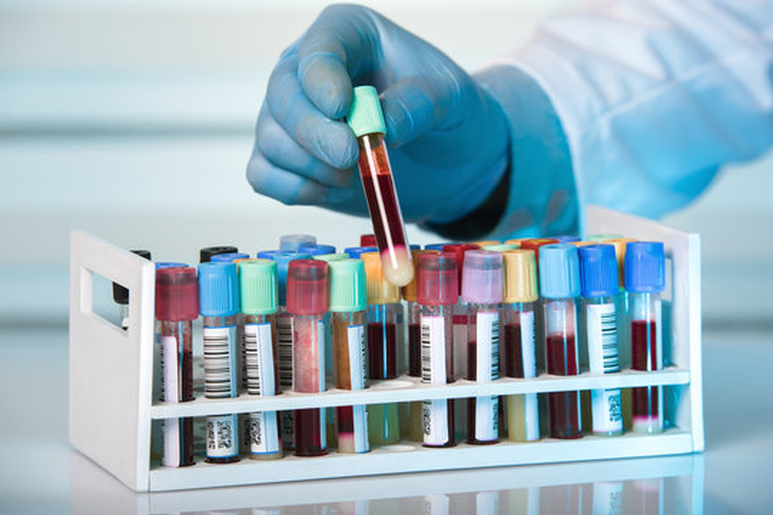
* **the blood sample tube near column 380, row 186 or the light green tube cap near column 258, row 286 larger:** blood sample tube
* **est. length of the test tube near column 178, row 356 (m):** 0.08
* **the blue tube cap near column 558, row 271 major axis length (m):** 0.02
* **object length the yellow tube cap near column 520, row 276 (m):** 0.02
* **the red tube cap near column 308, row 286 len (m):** 0.02
